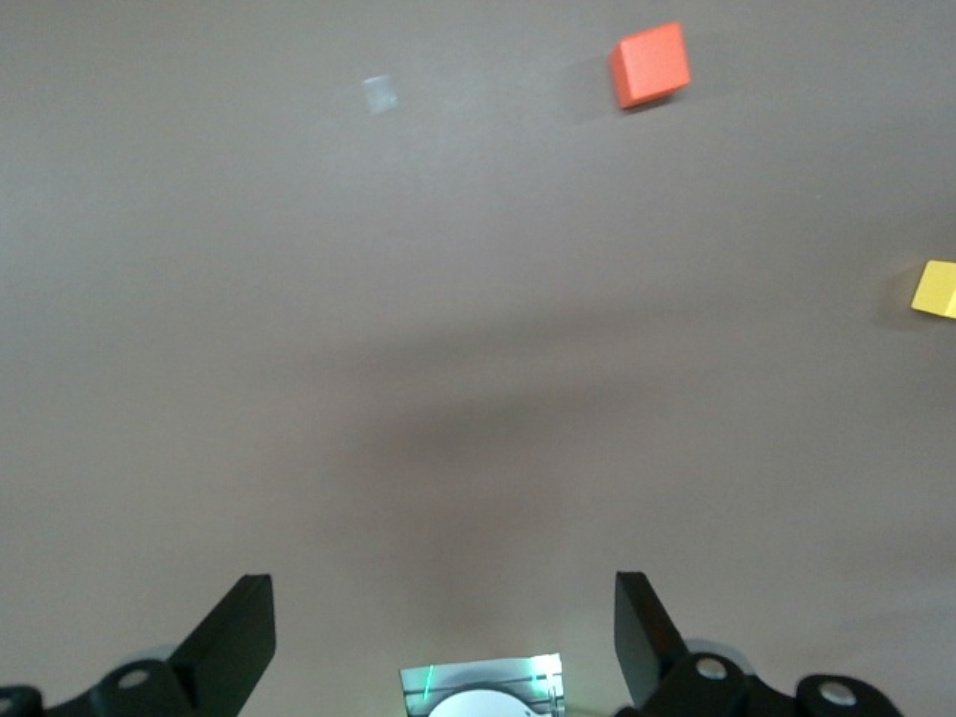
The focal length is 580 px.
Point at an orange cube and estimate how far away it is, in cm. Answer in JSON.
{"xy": [650, 67], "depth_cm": 47.6}
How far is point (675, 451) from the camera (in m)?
0.61
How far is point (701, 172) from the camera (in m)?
0.54
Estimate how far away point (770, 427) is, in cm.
60.1
